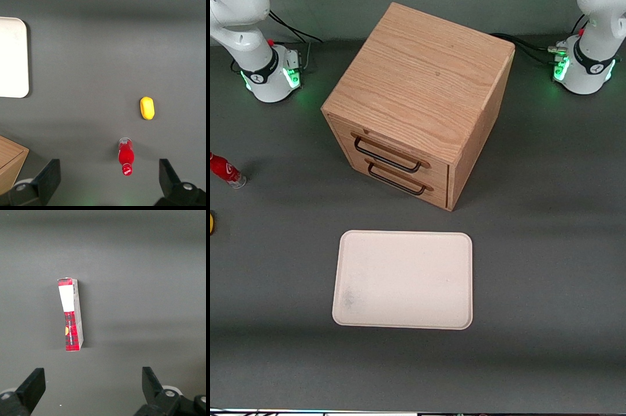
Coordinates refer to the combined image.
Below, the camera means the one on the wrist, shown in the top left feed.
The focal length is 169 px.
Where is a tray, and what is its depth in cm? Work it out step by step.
Location: (1, 57)
Opposite edges: (3, 17), (3, 97)
Span in the image = 97 - 17 = 80 px
Real span: about 27.1 cm
Distance = focal length * real span / span in the image = 169 * 27.1 / 80 = 57.2 cm
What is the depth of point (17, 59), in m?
0.581
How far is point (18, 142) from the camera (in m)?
0.642
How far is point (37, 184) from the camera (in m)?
0.106
